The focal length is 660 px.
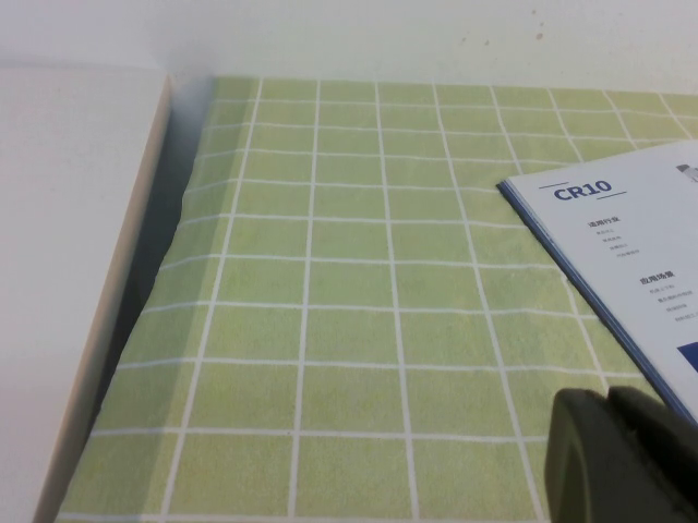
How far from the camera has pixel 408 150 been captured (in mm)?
506

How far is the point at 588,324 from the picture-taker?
361 mm

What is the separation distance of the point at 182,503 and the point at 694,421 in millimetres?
234

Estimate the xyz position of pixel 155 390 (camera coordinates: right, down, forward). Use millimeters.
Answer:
(-89, 57, 311)

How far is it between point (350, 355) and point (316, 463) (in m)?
0.066

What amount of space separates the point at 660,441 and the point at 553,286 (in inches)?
11.98

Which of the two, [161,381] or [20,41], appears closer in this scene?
[161,381]

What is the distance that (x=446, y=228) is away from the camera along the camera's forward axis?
426 mm

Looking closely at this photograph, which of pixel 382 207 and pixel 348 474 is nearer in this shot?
pixel 348 474

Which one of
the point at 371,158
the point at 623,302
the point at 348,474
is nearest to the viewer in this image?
the point at 348,474

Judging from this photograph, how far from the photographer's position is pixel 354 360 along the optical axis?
332mm

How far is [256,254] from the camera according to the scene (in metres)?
0.396

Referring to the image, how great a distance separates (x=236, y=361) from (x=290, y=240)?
0.105 metres

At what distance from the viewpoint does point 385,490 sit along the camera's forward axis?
0.276 metres

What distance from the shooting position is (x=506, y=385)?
0.324 m

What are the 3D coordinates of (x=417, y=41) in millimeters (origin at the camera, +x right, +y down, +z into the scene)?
(63, -200, 579)

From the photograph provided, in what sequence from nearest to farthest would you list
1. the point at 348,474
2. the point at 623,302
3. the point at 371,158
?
the point at 348,474 < the point at 623,302 < the point at 371,158

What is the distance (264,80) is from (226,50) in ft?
0.134

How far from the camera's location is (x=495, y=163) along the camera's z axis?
19.50 inches

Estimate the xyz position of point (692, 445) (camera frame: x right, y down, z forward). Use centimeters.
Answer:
(4.6, 2.3, 8.9)

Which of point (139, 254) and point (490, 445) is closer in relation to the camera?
point (490, 445)

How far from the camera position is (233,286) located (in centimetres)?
37.3

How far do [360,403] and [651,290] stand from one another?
193 mm
